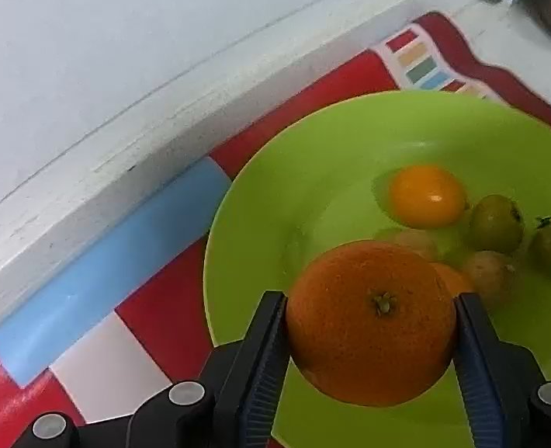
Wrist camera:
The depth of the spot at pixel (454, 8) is 33 centimeters.
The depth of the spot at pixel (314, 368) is 10 centimeters.
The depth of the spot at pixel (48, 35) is 17 centimeters.
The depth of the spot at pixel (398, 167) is 25 centimeters.
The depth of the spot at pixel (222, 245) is 22 centimeters.
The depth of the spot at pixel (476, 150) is 25 centimeters.
